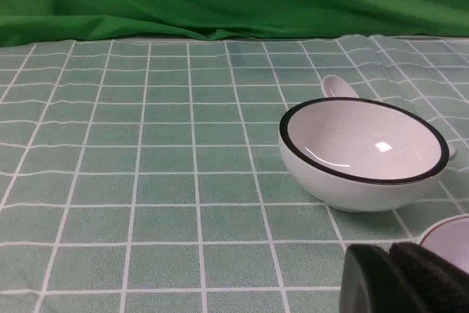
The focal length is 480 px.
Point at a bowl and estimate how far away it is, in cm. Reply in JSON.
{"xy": [366, 154], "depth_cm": 36.5}
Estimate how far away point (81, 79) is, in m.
0.516
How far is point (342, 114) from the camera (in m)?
0.378
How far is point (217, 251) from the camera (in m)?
0.312
